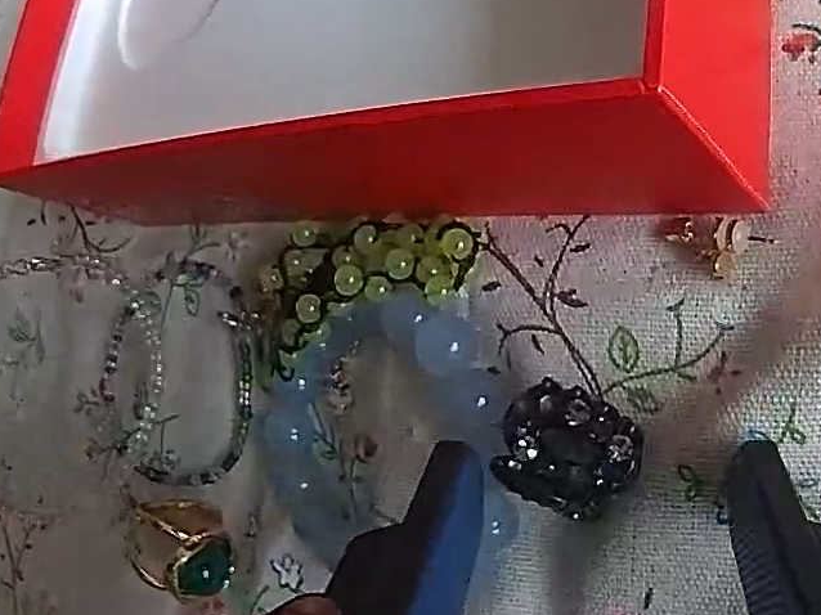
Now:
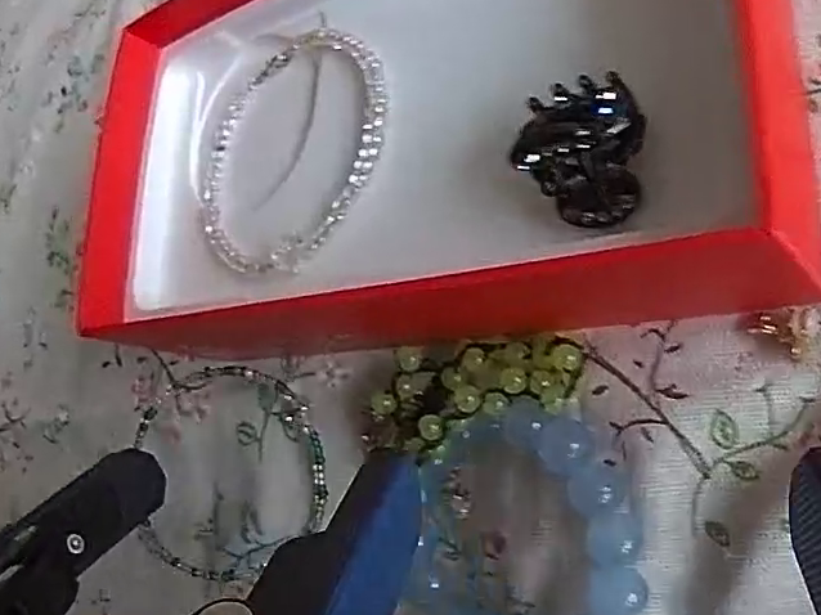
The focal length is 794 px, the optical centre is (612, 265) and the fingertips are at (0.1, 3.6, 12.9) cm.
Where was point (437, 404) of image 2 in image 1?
[322, 284]
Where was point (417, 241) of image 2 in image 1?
[313, 96]
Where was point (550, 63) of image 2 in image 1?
out of view
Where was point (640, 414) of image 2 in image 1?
[531, 319]
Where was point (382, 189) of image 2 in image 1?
[290, 40]
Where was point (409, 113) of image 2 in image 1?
out of view
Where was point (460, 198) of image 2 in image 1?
[364, 49]
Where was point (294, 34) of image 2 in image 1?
out of view
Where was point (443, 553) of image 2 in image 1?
[320, 452]
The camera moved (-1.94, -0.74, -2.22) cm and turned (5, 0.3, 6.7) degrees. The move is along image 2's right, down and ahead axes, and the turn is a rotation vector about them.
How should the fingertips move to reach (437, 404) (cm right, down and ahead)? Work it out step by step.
Match in image 1: (322, 284)
Lens distortion: small
With the camera's turn undone = (322, 284) rotated by (-5, -0.3, -6.7) degrees = (323, 388)
Disparity in x = 323 - 437 = -114 px
Pixels from centre = 323 - 612 = -289 px
Depth = (focal length * move right - pixels from centre * move ahead) / disparity = (794 * (-1.94) - (-289) * (-2.22)) / (-114) = (-1540.36 - 641.58) / (-114) = -2181.94 / (-114) = 19.1 cm
Right of the camera = (x - centre x) * depth / focal length = (437 - 612) * 19.1 / 794 = -4.2 cm
Down from the camera = (y - centre y) * depth / focal length = (404 - 265) * 19.1 / 794 = 3.3 cm
Offset = (right, down, depth) - fingertips = (-4.2, 3.3, 19.1) - (0.1, 3.6, 12.9) = (-4.3, -0.3, 6.2) cm
If I closed now, would that point be between the fingertips? no
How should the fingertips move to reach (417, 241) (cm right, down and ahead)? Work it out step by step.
Match in image 1: (313, 96)
Lens distortion: too large to triangulate
Estimated depth ~ 16.0 cm
Right of the camera = (x - centre x) * depth / focal length = (417 - 612) * 16.0 / 794 = -3.9 cm
Down from the camera = (y - centre y) * depth / focal length = (241 - 265) * 16.0 / 794 = -0.5 cm
Offset = (right, down, depth) - fingertips = (-3.9, -0.5, 16.0) - (0.1, 3.6, 12.9) = (-4.0, -4.1, 3.1) cm
If I closed now, would that point be between the fingertips? no
